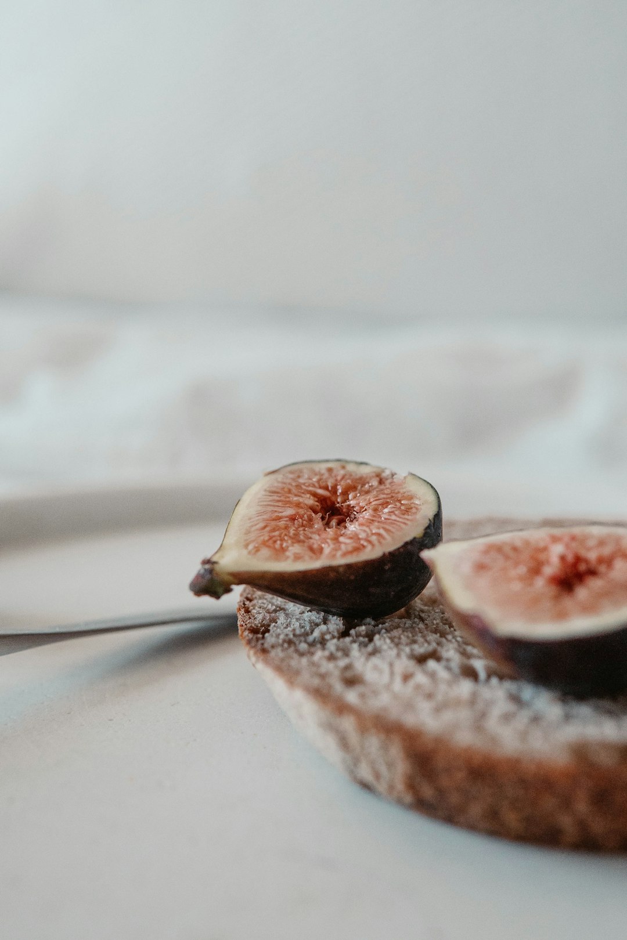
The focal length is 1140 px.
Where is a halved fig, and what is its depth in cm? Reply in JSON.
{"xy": [329, 538], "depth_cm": 25.4}
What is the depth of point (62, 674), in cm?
26.9
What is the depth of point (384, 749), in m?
0.212
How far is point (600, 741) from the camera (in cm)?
20.4
